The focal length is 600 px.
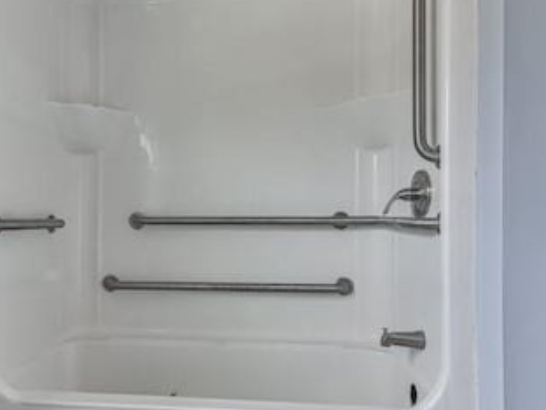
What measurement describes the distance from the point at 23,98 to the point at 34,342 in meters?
0.80

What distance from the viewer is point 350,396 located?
226 centimetres

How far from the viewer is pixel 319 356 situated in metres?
2.32

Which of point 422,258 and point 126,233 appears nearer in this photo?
point 422,258

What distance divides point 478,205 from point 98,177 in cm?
158

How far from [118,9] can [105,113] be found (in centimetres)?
52

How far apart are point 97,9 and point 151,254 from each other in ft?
3.46

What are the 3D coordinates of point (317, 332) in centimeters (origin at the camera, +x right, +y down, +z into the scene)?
(17, 49, 241)

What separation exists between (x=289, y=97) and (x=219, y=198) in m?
0.50

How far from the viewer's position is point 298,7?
2.41 m

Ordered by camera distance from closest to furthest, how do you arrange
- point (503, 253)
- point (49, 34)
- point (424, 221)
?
point (503, 253) → point (424, 221) → point (49, 34)

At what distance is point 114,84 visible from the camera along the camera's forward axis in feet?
8.05

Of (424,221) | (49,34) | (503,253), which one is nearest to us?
(503,253)

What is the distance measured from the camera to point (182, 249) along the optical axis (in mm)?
2466

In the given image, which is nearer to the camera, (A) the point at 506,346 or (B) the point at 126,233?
(A) the point at 506,346

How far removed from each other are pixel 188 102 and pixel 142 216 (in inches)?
19.9

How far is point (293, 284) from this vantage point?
2406 mm

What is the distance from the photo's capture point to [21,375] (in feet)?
5.94

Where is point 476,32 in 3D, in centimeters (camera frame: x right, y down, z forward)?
(47, -41, 145)

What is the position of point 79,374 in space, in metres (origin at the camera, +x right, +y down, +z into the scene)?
(-0.75, 0.65, 2.30)

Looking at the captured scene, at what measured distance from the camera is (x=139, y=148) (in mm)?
2454

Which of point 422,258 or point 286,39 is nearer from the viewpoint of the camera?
point 422,258

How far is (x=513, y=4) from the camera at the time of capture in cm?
134
